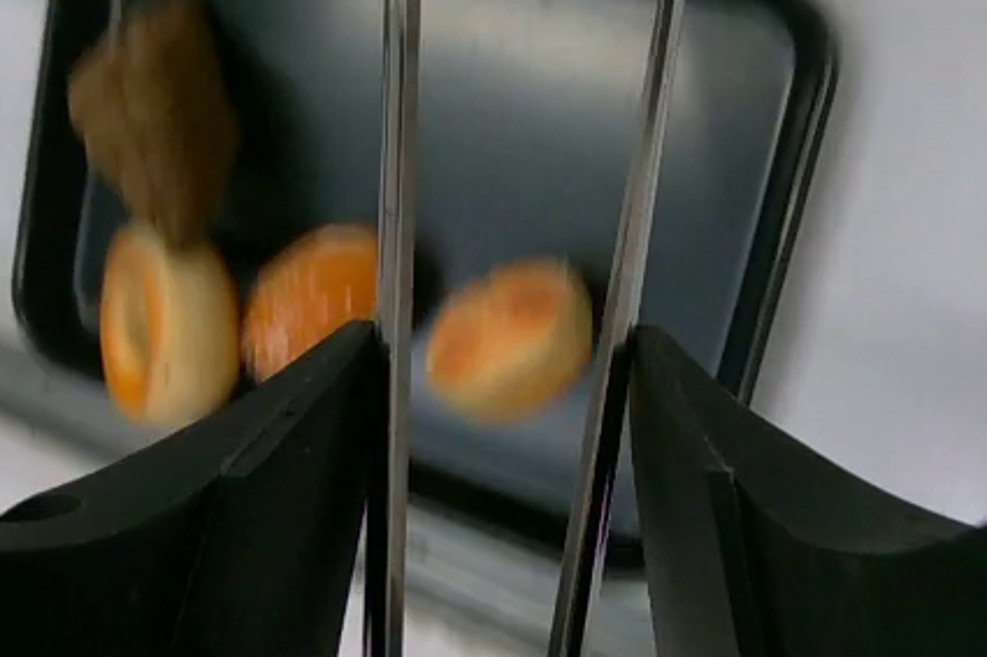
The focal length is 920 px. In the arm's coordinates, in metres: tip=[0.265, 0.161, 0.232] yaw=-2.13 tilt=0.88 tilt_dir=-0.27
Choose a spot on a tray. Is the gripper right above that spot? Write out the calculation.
Tray: pixel (535, 17)
Spot straight below the gripper: (706, 255)
Gap right in the image ≈ -0.066 m
Gap up in the image ≈ 0.093 m
Image right, in the arm's axes = (cos(yaw), sin(yaw)) = (cos(-2.13), sin(-2.13)) = (-0.531, -0.848)
Image up, in the arm's axes = (-sin(yaw), cos(yaw)) = (0.848, -0.531)
Move = gap right * image right + gap up * image up = -0.066 * (-0.531, -0.848) + 0.093 * (0.848, -0.531) = (0.114, 0.007) m
Goal = tip + move = (0.265, 0.161) + (0.114, 0.007) = (0.379, 0.168) m
Distance to move = sqrt(0.114^2 + 0.007^2) = 0.114 m
Lined up (within 0.02 m)? 0.114 >= 0.02, so no
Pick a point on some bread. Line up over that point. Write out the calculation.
Bread: pixel (509, 337)
Spot straight below the gripper: (706, 255)
Gap right in the image ≈ -0.059 m
Gap up in the image ≈ -0.026 m
Image right, in the arm's axes = (cos(yaw), sin(yaw)) = (cos(-2.13), sin(-2.13)) = (-0.531, -0.848)
Image up, in the arm's axes = (-sin(yaw), cos(yaw)) = (0.848, -0.531)
Move = gap right * image right + gap up * image up = -0.059 * (-0.531, -0.848) + (-0.026) * (0.848, -0.531) = (0.009, 0.064) m
Goal = tip + move = (0.265, 0.161) + (0.009, 0.064) = (0.274, 0.225) m
Distance to move = sqrt(0.009^2 + 0.064^2) = 0.065 m
Lined up already (within 0.02 m)? 0.065 >= 0.02, so no
